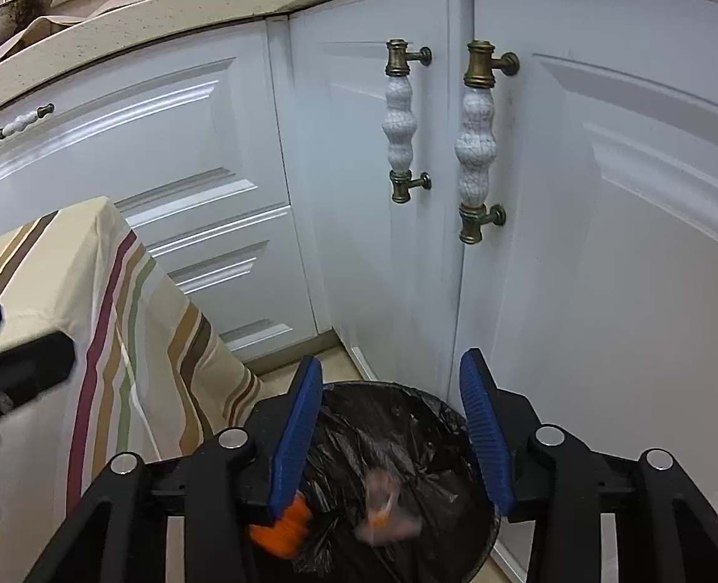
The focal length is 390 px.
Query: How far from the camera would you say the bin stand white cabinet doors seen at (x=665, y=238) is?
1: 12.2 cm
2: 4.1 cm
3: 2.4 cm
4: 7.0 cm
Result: 1: 12.2 cm
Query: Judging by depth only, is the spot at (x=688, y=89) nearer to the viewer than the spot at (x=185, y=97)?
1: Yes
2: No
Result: 1: Yes
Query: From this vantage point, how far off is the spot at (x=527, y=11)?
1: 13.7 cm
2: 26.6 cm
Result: 1: 13.7 cm
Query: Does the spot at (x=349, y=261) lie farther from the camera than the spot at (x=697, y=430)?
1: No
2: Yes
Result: 2: Yes
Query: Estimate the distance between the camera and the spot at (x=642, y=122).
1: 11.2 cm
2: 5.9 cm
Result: 1: 11.2 cm
